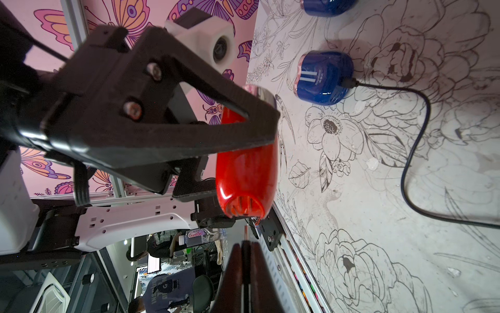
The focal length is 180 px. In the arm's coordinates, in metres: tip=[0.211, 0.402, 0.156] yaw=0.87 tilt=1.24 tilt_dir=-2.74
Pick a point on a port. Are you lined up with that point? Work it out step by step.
Port: pixel (243, 207)
Going straight down, the gripper lands at: (411, 218)
Offset right in the image ≈ 0.006 m (as if seen from straight overhead; perspective puts the point's pixel left of the landing spot)
Offset up in the image ≈ 0.026 m
Image right, in the arm's axes = (cos(yaw), sin(yaw)) = (cos(0.87), sin(0.87)) = (0.645, 0.764)
Image up, in the arm's axes = (-sin(yaw), cos(yaw)) = (-0.764, 0.645)
Move = offset right × image right + offset up × image up = 0.006 × (0.645, 0.764) + 0.026 × (-0.764, 0.645) = (-0.016, 0.021) m
Goal = tip + move = (0.211, 0.402) + (-0.016, 0.021) = (0.195, 0.423) m
Length of the move = √((-0.016)² + 0.021²) = 0.026 m
Lined up (within 0.02 m)? 0.026 ≥ 0.02, so no
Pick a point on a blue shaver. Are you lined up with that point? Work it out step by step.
Blue shaver: pixel (324, 77)
Going straight down, the gripper lands at: (411, 218)
Offset right in the image ≈ -0.064 m
Offset up in the image ≈ 0.127 m
Image right, in the arm's axes = (cos(yaw), sin(yaw)) = (cos(0.87), sin(0.87)) = (0.645, 0.764)
Image up, in the arm's axes = (-sin(yaw), cos(yaw)) = (-0.764, 0.645)
Move = offset right × image right + offset up × image up = -0.064 × (0.645, 0.764) + 0.127 × (-0.764, 0.645) = (-0.138, 0.033) m
Goal = tip + move = (0.211, 0.402) + (-0.138, 0.033) = (0.073, 0.435) m
Length of the move = √((-0.138)² + 0.033²) = 0.142 m
Lined up (within 0.02 m)? 0.142 ≥ 0.02, so no
